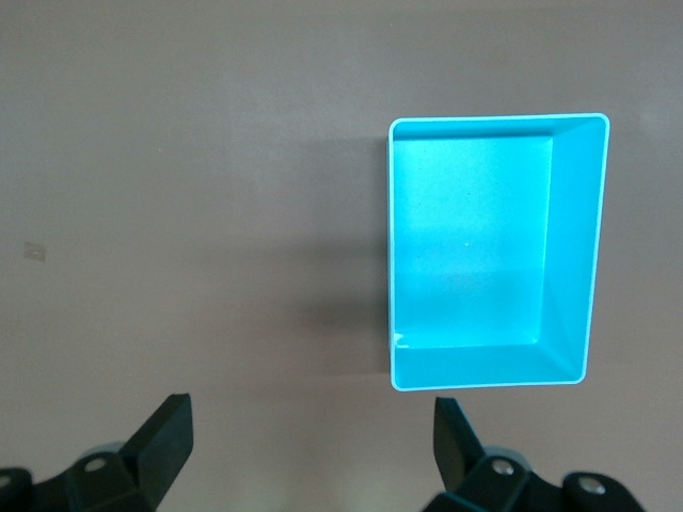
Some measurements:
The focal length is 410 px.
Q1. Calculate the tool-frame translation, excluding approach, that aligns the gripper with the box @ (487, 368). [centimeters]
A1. Right by 20.1cm; down by 12.8cm

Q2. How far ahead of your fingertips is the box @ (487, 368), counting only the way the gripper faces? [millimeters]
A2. Approx. 359mm

